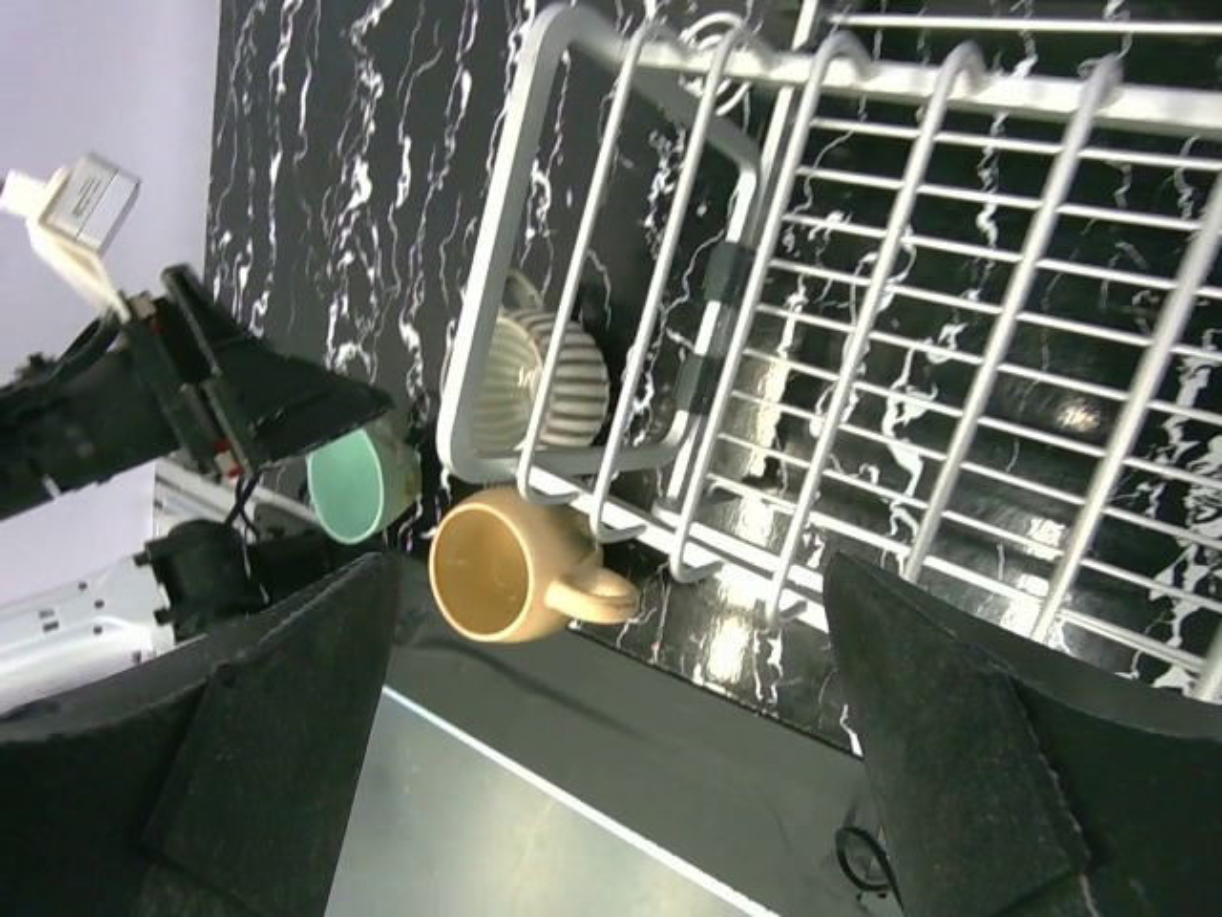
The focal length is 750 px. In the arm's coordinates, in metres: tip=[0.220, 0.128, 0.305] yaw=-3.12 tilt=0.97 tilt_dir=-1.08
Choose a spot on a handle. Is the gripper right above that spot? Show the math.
Handle: at (592, 593)
Spot straight below the gripper: (923, 482)
Error right in the picture ≈ -0.169 m
Error up in the picture ≈ -0.065 m
Picture right, in the arm's axes = (cos(yaw), sin(yaw)) = (cos(-3.12), sin(-3.12)) = (-1.000, -0.022)
Picture up, in the arm's axes = (-sin(yaw), cos(yaw)) = (0.022, -1.000)
Move = error right × picture right + error up × picture up = -0.169 × (-1.000, -0.022) + (-0.065) × (0.022, -1.000) = (0.168, 0.069) m
Target = tip + move = (0.220, 0.128) + (0.168, 0.069) = (0.388, 0.197) m
Length of the move = √(0.168² + 0.069²) = 0.182 m
Lined up (within 0.02 m)? 0.182 ≥ 0.02, so no
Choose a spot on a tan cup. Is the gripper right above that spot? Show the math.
Tan cup: at (493, 543)
Spot straight below the gripper: (923, 482)
Error right in the picture ≈ -0.258 m
Error up in the picture ≈ -0.043 m
Picture right, in the arm's axes = (cos(yaw), sin(yaw)) = (cos(-3.12), sin(-3.12)) = (-1.000, -0.022)
Picture up, in the arm's axes = (-sin(yaw), cos(yaw)) = (0.022, -1.000)
Move = error right × picture right + error up × picture up = -0.258 × (-1.000, -0.022) + (-0.043) × (0.022, -1.000) = (0.257, 0.049) m
Target = tip + move = (0.220, 0.128) + (0.257, 0.049) = (0.477, 0.177) m
Length of the move = √(0.257² + 0.049²) = 0.262 m
Lined up (within 0.02 m)? 0.262 ≥ 0.02, so no
